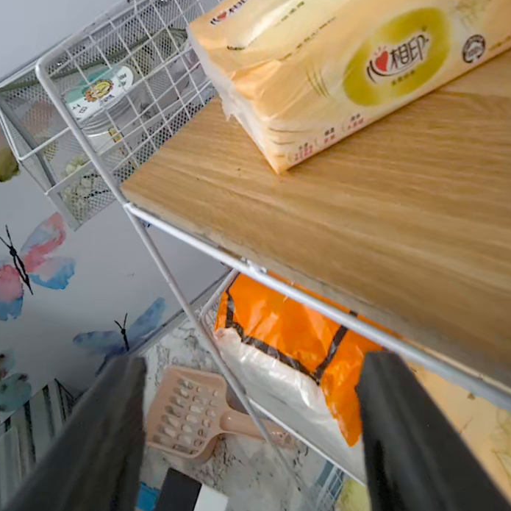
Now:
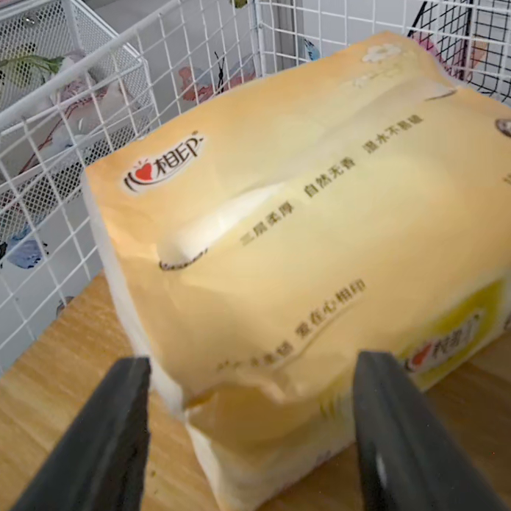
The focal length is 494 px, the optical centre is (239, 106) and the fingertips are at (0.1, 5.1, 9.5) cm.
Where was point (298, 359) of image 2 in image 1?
[295, 56]
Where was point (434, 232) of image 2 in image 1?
out of view
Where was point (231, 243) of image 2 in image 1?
[268, 30]
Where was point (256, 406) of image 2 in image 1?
[266, 71]
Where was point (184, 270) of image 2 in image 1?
[242, 50]
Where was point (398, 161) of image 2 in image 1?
out of view
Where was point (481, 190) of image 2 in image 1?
out of view
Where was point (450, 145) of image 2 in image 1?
out of view
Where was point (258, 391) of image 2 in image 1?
[267, 64]
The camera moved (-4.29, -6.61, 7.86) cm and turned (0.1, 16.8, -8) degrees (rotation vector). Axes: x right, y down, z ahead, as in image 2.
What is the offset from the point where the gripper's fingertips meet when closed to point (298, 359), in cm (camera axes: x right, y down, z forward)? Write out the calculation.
Match in image 1: (295, 56)
Lens distortion: small
With the camera's turn undone = (295, 56) rotated by (-0.1, -16.8, 8) degrees = (156, 55)
Shift in y = 55 - 359 = -304 px
Pixels from centre = 55 - 106 = -51 px
Depth = (focal length * move down - pixels from centre * move ahead) / shift = (494 * (-6.61) - (-51) * 7.86) / (-304) = (-3265.34 - (-400.86)) / (-304) = -2864.48 / (-304) = 9.4 cm
Right of the camera: about 1.1 cm
Down from the camera: about 4.5 cm
Offset = (right, down, depth) - fingertips = (1.1, 4.5, 9.4) - (0.1, 5.1, 9.5) = (1.0, -0.6, -0.1) cm
Is that point where the fingertips would close? yes
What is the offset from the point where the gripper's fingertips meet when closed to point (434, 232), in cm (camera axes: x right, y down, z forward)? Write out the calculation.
Match in image 1: out of view, so can't triangulate
Estimated depth: about 11.6 cm
Right of the camera: about 4.6 cm
Down from the camera: about 2.8 cm
Offset = (right, down, depth) - fingertips = (4.6, 2.8, 11.6) - (0.1, 5.1, 9.5) = (4.5, -2.3, 2.1) cm
Is that point where the fingertips would close? no
